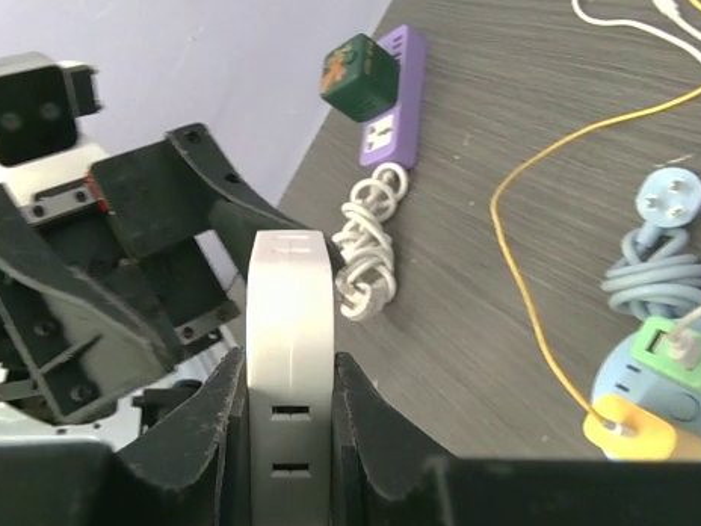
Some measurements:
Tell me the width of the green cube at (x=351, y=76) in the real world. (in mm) ~83 millimetres.
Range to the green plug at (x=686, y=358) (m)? ~0.271 metres.
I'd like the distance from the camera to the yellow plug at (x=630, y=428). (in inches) ~11.4 inches.
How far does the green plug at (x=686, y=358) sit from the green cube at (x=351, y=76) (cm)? ~38.8 centimetres.
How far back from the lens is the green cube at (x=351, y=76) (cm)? ~55.2 centimetres.
